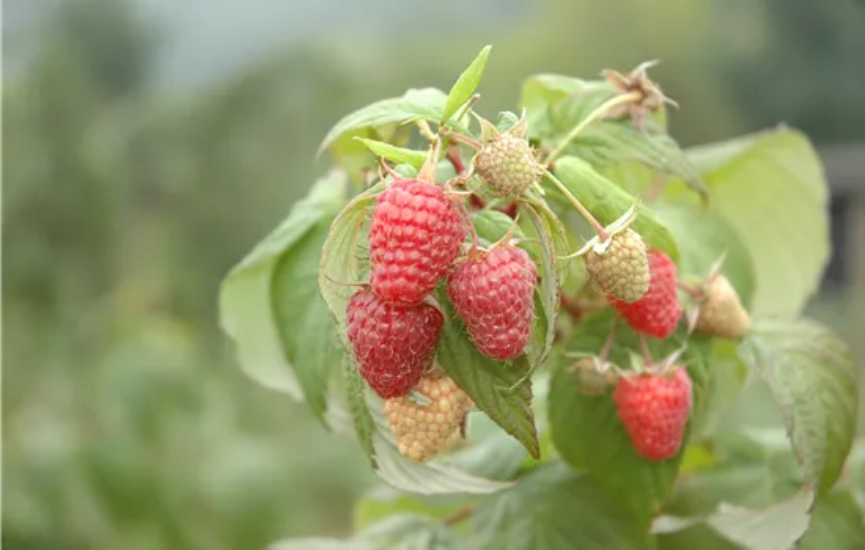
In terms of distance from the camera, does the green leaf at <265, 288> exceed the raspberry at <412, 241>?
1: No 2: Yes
2
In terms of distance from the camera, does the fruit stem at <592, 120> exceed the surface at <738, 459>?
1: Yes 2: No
2
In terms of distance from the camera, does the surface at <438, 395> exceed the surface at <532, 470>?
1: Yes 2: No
2
